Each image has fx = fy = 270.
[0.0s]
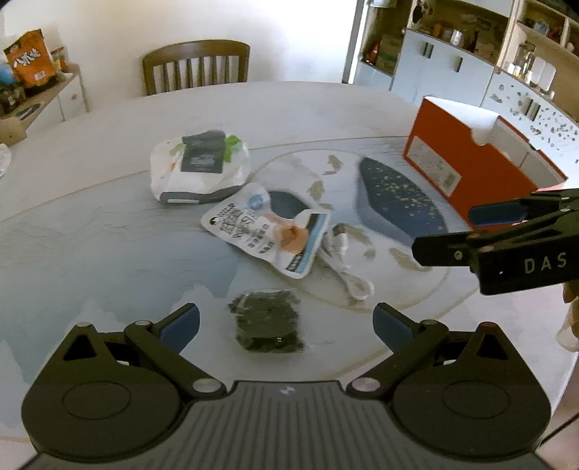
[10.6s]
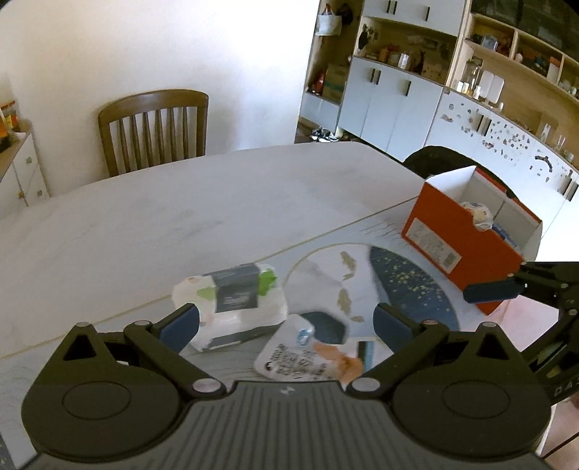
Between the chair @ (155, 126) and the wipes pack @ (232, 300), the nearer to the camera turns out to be the wipes pack.
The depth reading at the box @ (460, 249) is 33.7 cm.
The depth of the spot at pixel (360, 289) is 32.8 cm.
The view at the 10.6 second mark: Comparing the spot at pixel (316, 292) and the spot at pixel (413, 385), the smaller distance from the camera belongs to the spot at pixel (413, 385).
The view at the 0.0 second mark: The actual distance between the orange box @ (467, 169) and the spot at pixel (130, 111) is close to 57.5 cm.
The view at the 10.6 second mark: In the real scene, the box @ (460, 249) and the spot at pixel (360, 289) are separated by 16.8 cm, point to point.
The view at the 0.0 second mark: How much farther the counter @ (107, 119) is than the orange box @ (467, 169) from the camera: 11.4 cm.
